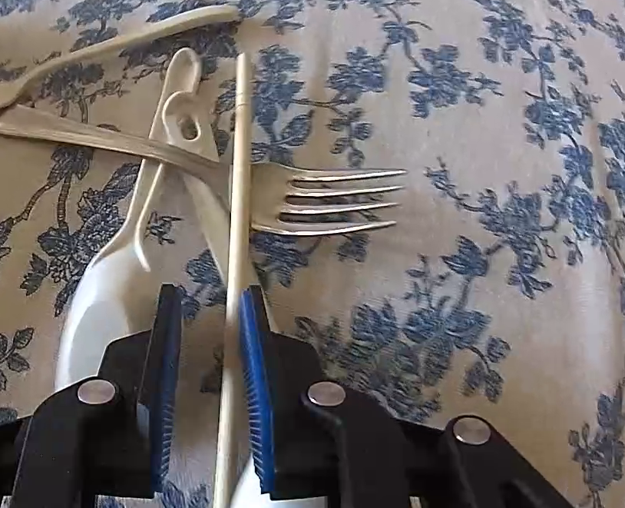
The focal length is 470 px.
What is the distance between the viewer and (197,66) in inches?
7.05

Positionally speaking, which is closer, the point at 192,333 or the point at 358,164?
the point at 192,333

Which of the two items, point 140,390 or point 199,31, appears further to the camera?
point 199,31

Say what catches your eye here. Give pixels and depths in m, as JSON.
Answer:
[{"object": "steel fork", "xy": [335, 193], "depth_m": 0.165}, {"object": "cream fork", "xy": [28, 74], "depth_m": 0.165}, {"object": "pale chopstick", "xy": [236, 237], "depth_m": 0.144}, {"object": "white plastic spoon", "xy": [105, 306], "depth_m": 0.119}]

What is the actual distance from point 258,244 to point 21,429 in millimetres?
98

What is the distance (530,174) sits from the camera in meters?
0.183

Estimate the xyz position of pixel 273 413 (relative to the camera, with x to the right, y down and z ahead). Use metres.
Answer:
(-0.006, 0.028, 0.080)

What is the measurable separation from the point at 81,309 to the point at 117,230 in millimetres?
36

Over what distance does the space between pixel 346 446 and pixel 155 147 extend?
127mm

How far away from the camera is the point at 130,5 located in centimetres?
19.9

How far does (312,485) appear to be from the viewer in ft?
0.235

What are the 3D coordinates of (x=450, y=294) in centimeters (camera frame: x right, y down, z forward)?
(4.6, 1.4, 15.4)

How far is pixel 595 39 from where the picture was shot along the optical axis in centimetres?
24.4

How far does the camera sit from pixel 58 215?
5.71 inches

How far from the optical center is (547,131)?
197 millimetres

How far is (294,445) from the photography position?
0.247 feet

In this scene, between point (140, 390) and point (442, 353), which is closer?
point (140, 390)

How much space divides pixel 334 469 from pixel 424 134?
144mm
